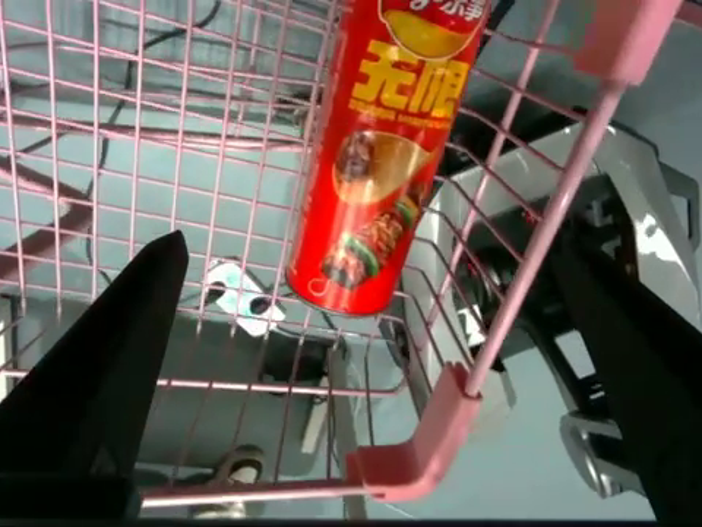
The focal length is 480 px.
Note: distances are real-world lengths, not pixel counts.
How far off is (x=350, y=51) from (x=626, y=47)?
0.359 ft

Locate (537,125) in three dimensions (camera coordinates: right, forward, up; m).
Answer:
(0.307, 0.779, 0.226)

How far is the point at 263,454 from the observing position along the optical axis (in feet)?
3.988

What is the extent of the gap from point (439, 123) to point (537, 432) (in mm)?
1272

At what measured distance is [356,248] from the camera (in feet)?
0.803

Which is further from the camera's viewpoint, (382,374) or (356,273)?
(382,374)

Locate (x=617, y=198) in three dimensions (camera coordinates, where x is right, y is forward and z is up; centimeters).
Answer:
(45.9, 81.6, 11.2)

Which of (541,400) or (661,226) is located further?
(541,400)

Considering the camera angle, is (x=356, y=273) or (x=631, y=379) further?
(x=356, y=273)

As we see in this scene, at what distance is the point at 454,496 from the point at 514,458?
0.218m

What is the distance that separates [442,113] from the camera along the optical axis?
22.5 centimetres

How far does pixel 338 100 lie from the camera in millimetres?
222

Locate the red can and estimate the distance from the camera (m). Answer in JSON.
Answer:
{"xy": [375, 161], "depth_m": 0.226}

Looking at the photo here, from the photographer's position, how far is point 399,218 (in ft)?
0.799

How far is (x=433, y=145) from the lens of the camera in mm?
231

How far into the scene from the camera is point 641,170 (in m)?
0.781

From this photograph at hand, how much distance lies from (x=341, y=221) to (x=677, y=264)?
34.60 inches

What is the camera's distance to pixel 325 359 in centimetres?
108.8
